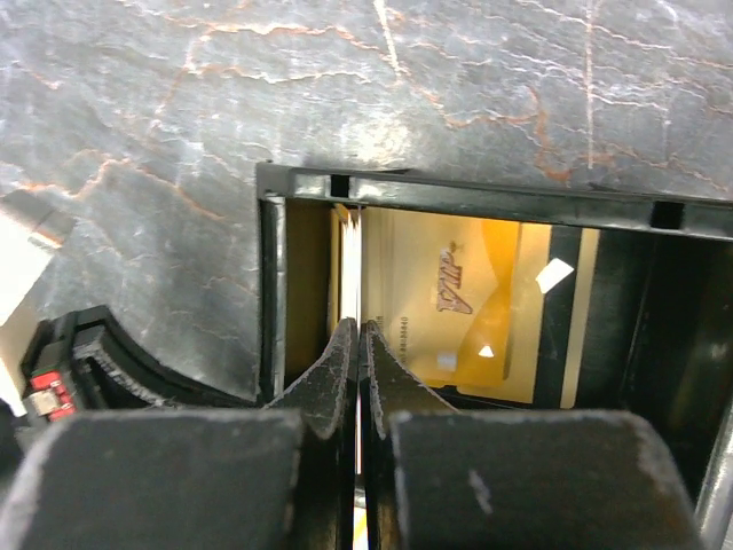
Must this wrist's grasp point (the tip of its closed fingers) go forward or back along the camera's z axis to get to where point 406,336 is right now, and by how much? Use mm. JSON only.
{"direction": "forward", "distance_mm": 62}

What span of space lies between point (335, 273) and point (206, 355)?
112mm

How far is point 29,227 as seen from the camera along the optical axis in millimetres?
155

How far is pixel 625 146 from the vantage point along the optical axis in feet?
0.59

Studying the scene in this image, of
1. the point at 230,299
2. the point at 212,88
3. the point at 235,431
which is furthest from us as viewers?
the point at 230,299

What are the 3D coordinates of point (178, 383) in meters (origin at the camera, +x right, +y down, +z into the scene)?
(-0.092, 0.052, 0.220)

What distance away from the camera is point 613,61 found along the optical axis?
17.5cm

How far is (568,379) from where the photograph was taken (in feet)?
0.65

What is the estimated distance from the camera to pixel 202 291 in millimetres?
258

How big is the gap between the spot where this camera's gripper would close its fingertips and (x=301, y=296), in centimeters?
4.4

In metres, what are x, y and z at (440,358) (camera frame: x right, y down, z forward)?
(0.035, 0.038, 0.210)

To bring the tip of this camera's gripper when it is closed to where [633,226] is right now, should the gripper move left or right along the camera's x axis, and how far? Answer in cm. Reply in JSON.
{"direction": "right", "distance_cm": 7.5}

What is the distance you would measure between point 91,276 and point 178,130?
0.12 metres

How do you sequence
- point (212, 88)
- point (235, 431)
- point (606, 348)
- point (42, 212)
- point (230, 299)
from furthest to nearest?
1. point (230, 299)
2. point (212, 88)
3. point (606, 348)
4. point (42, 212)
5. point (235, 431)

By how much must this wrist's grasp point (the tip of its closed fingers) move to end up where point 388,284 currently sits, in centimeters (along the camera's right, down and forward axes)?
(1.3, -1.4, 5.7)

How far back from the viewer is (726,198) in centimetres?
17.5

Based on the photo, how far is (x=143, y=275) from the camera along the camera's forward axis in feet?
0.88

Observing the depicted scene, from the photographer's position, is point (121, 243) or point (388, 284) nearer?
point (388, 284)

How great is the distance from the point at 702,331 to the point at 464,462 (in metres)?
0.16

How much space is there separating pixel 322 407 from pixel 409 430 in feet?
0.15

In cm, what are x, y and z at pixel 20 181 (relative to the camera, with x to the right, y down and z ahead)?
(-21.5, -5.9, 27.7)

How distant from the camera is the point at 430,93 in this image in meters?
0.20

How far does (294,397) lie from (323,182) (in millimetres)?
79

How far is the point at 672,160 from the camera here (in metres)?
0.18

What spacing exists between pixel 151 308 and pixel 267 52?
0.16 meters

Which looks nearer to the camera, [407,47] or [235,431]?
[235,431]

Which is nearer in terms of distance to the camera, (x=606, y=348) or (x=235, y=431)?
(x=235, y=431)
